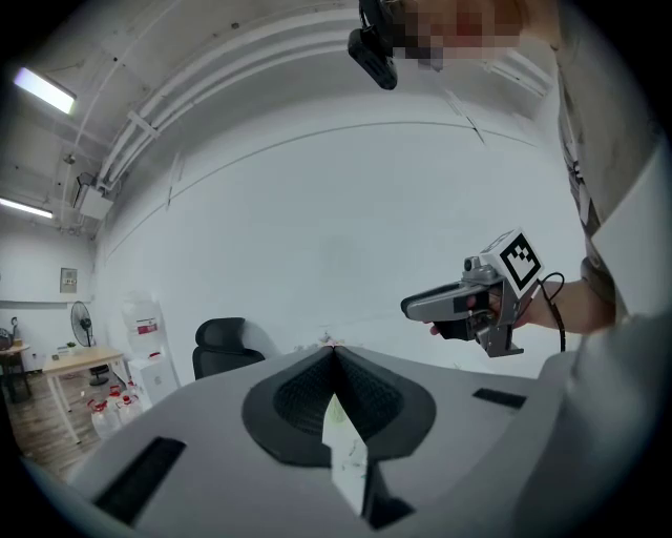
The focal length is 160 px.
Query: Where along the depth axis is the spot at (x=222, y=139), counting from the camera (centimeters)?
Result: It's about 84.8 cm away.
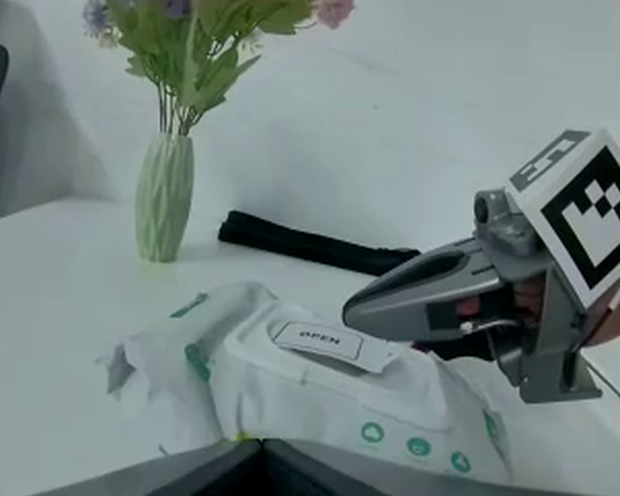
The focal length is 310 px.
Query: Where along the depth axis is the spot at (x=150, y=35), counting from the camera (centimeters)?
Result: It's about 22.6 cm away.
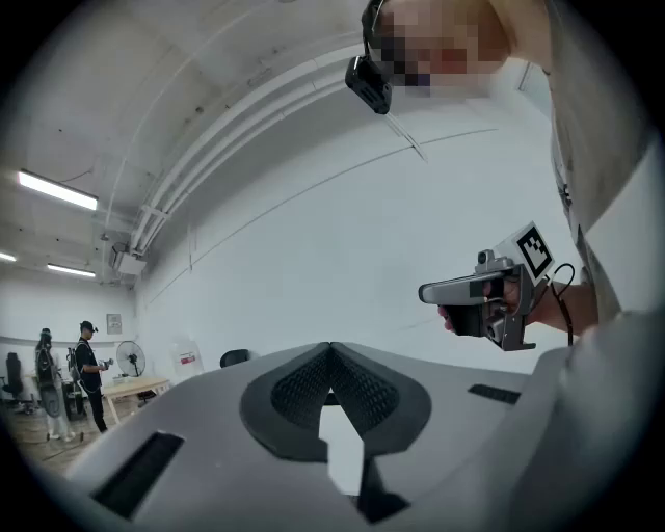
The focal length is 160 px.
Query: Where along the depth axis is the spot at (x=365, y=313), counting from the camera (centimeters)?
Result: It's about 82.3 cm away.
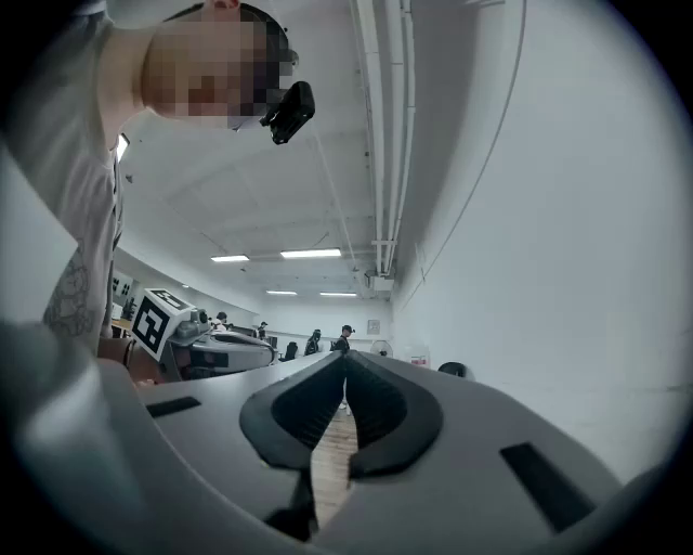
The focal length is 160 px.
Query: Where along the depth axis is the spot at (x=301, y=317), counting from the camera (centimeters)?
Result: It's about 570.1 cm away.
